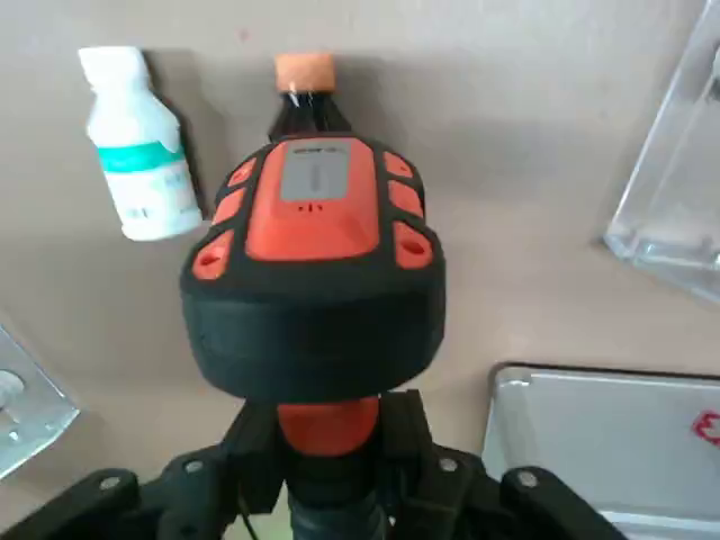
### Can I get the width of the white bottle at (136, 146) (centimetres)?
Roughly 4.2 cm.

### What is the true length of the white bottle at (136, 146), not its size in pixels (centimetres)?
Roughly 9.8 cm.

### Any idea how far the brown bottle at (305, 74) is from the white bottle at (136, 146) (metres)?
Roughly 0.097 m.

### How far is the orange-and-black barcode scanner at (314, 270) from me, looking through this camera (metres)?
Roughly 0.080 m.

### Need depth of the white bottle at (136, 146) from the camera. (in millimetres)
Roughly 225 mm.

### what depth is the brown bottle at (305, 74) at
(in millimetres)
Roughly 204 mm.

